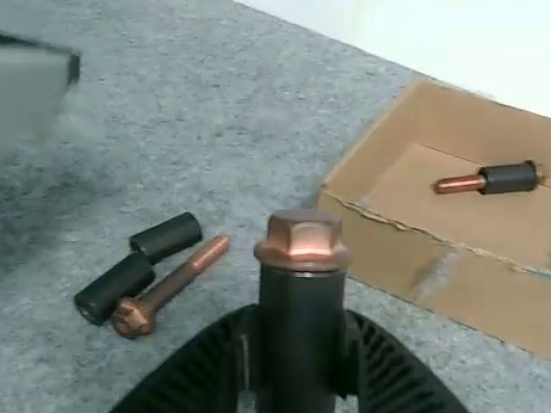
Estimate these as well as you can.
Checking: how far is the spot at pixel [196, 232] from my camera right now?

29.0cm.

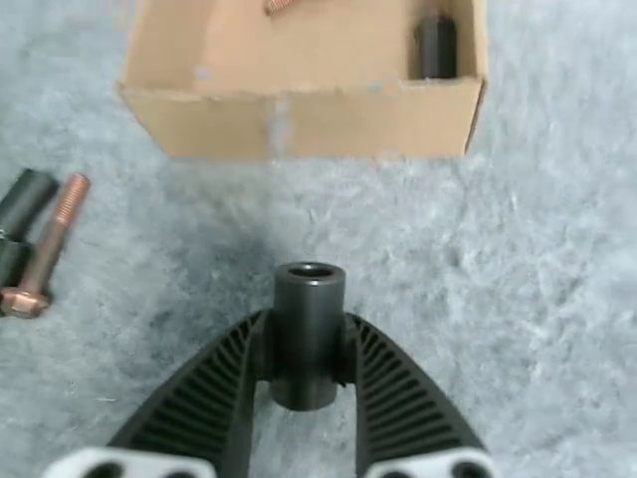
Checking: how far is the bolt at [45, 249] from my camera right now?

21.2cm.

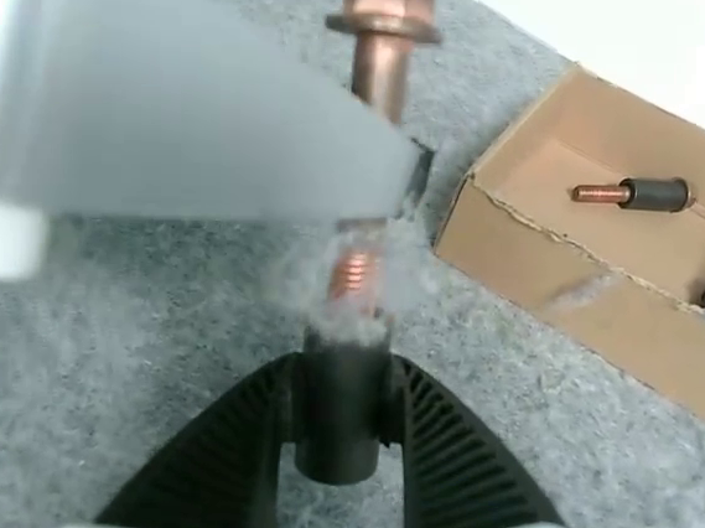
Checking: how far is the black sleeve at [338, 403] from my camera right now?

12.0cm.

